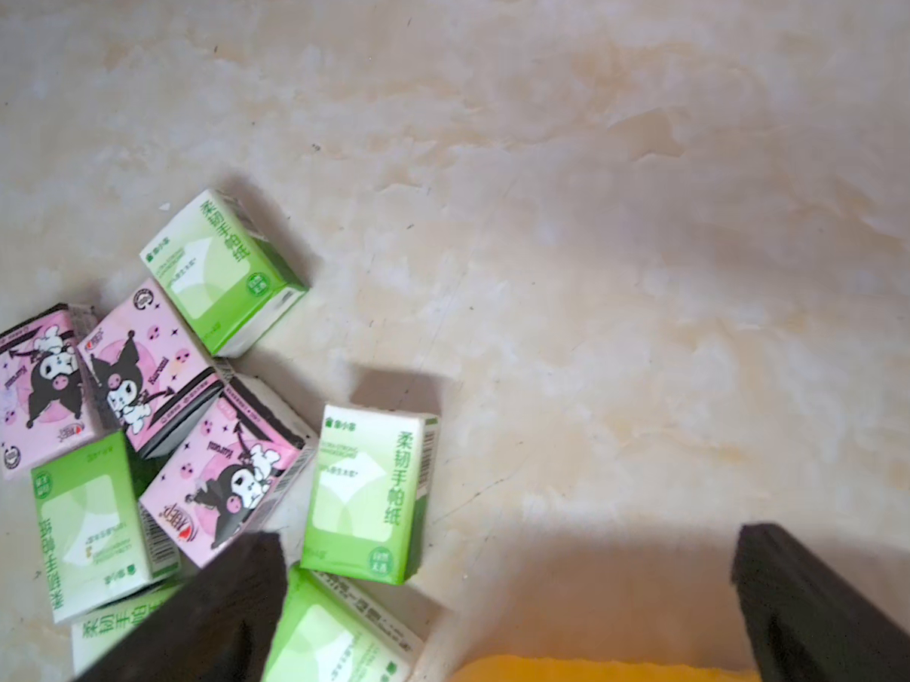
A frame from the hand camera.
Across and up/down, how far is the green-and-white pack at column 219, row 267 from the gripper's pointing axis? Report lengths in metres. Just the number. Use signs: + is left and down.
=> [0.157, 0.030]
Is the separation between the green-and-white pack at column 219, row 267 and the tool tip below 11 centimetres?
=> nope
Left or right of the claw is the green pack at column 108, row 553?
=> left
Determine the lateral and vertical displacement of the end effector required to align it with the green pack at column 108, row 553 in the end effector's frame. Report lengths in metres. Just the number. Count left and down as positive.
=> [0.198, 0.139]
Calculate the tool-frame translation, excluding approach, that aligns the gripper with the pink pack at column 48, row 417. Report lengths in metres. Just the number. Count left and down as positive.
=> [0.244, 0.094]
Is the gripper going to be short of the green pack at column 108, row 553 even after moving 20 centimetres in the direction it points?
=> nope
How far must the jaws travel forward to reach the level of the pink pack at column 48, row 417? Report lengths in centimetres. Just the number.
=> 14.8
